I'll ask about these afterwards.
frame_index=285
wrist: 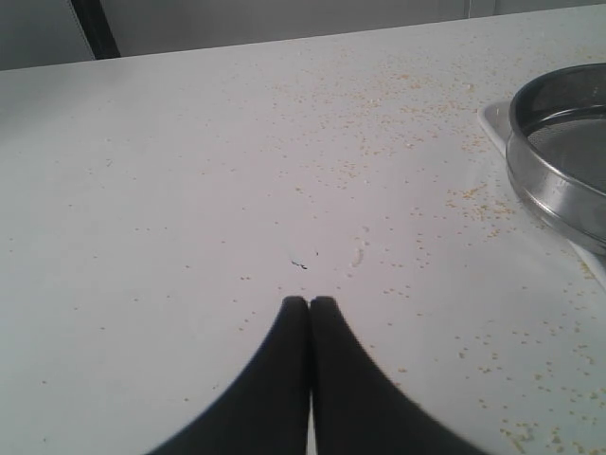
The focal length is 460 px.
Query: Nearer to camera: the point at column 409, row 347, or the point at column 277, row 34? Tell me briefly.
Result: Going with the point at column 409, row 347.
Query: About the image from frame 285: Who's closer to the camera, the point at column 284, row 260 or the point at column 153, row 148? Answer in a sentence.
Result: The point at column 284, row 260 is closer.
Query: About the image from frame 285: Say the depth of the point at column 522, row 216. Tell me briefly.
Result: Close to 354mm.
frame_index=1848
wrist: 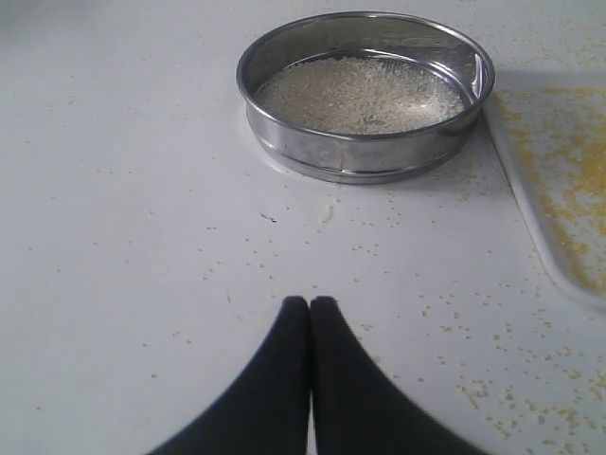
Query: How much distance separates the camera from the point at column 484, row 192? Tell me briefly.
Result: 346mm from the camera.
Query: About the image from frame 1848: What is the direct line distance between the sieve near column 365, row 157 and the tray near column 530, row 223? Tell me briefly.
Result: ~119mm
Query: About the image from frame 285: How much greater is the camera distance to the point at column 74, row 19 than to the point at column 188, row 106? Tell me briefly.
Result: Looks like 729mm.
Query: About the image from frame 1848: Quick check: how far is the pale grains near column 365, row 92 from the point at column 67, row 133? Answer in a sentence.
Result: It's about 269mm.
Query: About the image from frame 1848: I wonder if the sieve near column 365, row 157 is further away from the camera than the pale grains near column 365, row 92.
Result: No.
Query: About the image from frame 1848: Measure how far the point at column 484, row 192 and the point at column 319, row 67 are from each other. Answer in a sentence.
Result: My estimate is 210mm.
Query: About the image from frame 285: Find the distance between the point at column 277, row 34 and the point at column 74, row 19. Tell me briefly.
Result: roughly 571mm
